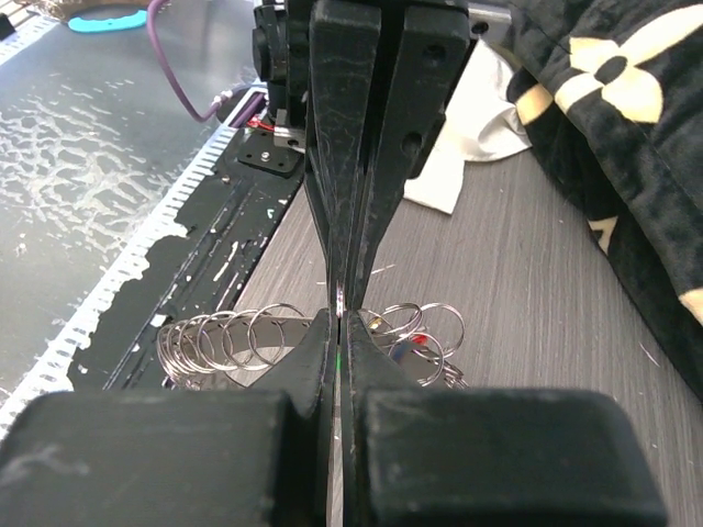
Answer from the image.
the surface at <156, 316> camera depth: 0.390 meters.
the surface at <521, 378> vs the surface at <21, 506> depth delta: 0.345 meters.
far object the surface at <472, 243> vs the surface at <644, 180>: The surface at <472, 243>.
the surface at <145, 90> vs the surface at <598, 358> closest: The surface at <598, 358>.
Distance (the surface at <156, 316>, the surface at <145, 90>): 0.345 meters.
